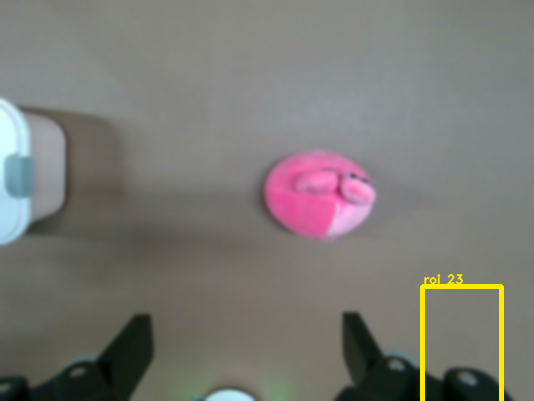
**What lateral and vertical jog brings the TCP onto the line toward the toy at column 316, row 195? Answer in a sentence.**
The lateral and vertical move bringing the gripper in line with the toy at column 316, row 195 is 8.7 cm to the right and 3.1 cm up.

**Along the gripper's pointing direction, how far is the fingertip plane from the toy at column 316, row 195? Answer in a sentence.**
The forward distance from the fingertips along the gripper's axis to the toy at column 316, row 195 is 33.7 cm.

